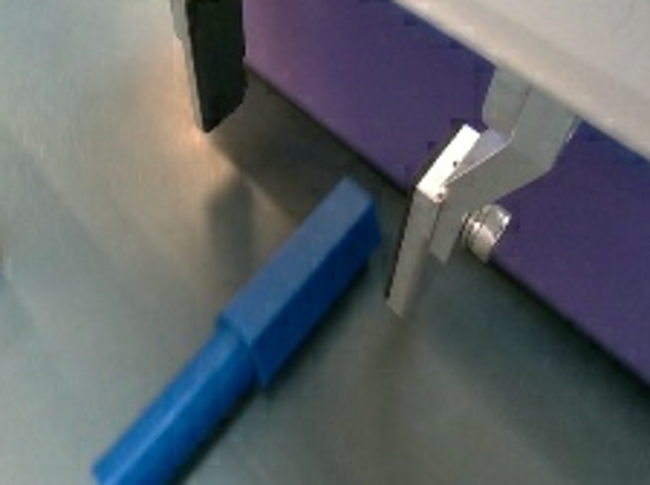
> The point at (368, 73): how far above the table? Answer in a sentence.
It's 1.2 inches up.
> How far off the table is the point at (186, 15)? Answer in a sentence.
It's 1.8 inches up.
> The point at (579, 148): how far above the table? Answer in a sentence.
It's 1.8 inches up.
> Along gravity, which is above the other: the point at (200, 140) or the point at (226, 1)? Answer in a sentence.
It's the point at (226, 1).
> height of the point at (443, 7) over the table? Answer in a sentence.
It's 3.5 inches up.
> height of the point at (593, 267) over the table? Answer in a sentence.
It's 0.9 inches up.
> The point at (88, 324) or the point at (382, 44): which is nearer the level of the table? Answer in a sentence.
It's the point at (88, 324).
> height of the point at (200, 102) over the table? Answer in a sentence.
It's 0.7 inches up.
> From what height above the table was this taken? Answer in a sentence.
It's 5.0 inches up.
